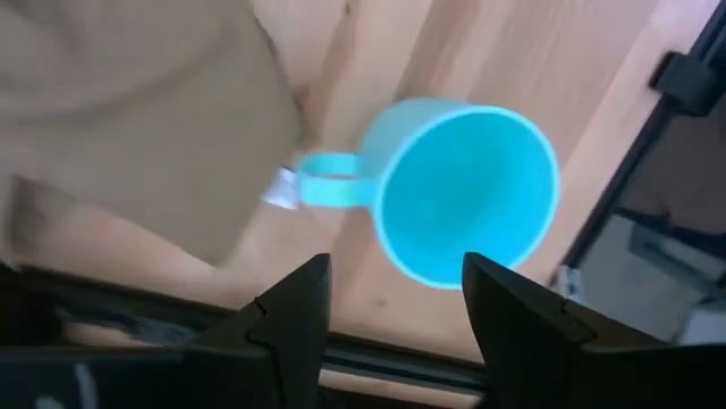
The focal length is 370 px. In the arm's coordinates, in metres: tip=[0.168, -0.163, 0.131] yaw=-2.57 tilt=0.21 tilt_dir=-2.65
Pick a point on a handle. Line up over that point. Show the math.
Handle: at (329, 191)
Spot straight below the gripper: (359, 202)
Gap right in the picture ≈ -0.014 m
Gap up in the picture ≈ 0.006 m
Picture right, in the arm's axes = (cos(yaw), sin(yaw)) = (cos(-2.57), sin(-2.57)) = (-0.841, -0.541)
Picture up, in the arm's axes = (-sin(yaw), cos(yaw)) = (0.541, -0.841)
Move = gap right × picture right + gap up × picture up = -0.014 × (-0.841, -0.541) + 0.006 × (0.541, -0.841) = (0.015, 0.003) m
Goal = tip + move = (0.168, -0.163) + (0.015, 0.003) = (0.183, -0.160) m
Length of the move = √(0.015² + 0.003²) = 0.015 m
Lined up before moving (within 0.02 m)? 0.015 < 0.02, so yes
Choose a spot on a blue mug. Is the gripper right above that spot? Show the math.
Blue mug: at (490, 169)
Spot straight below the gripper: (359, 202)
Gap right in the picture ≈ 0.080 m
Gap up in the picture ≈ 0.004 m
Picture right, in the arm's axes = (cos(yaw), sin(yaw)) = (cos(-2.57), sin(-2.57)) = (-0.841, -0.541)
Picture up, in the arm's axes = (-sin(yaw), cos(yaw)) = (0.541, -0.841)
Move = gap right × picture right + gap up × picture up = 0.080 × (-0.841, -0.541) + 0.004 × (0.541, -0.841) = (-0.065, -0.047) m
Goal = tip + move = (0.168, -0.163) + (-0.065, -0.047) = (0.103, -0.210) m
Length of the move = √((-0.065)² + (-0.047)²) = 0.080 m
Lined up (within 0.02 m)? 0.080 ≥ 0.02, so no
